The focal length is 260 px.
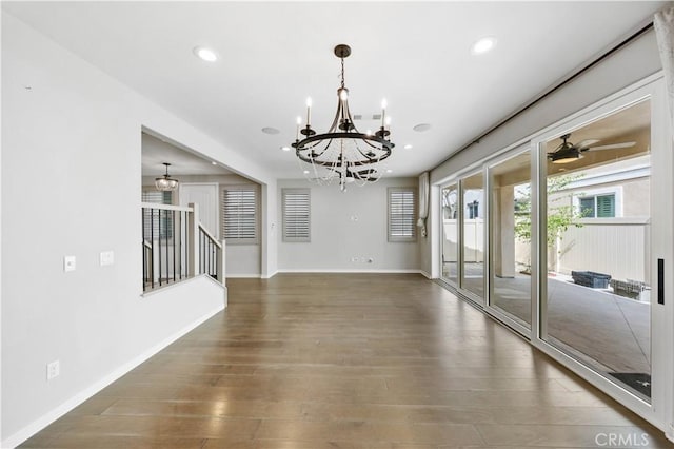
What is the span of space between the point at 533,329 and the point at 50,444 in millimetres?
4271

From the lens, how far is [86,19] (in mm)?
1754

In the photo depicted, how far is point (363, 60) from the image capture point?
2176 millimetres

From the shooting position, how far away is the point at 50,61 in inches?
75.4

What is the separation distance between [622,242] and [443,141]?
8.99 feet

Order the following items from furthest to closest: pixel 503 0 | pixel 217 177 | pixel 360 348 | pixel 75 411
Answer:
pixel 217 177, pixel 360 348, pixel 75 411, pixel 503 0

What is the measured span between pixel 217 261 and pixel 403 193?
5.24 metres

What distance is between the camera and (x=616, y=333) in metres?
2.62

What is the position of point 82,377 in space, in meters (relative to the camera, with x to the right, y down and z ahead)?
(-2.03, 1.22, 2.11)

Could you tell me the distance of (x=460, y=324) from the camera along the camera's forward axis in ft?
12.1

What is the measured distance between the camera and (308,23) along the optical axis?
5.86ft

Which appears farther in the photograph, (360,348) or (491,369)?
(360,348)

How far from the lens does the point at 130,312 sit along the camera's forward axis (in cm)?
256

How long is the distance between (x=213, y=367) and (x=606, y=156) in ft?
13.6

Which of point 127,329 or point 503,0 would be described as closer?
point 503,0

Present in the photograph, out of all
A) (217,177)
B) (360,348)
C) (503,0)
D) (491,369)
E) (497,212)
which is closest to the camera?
(503,0)

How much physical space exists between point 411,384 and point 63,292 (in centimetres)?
283

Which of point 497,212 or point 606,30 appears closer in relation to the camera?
point 606,30

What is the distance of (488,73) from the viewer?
238 cm

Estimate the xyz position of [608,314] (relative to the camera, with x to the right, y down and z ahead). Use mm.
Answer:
(2745, 911, 2676)

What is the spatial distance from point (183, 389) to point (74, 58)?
2815mm

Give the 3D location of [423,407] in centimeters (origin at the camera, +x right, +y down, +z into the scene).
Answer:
(66, 139, 201)

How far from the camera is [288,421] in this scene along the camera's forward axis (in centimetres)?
187
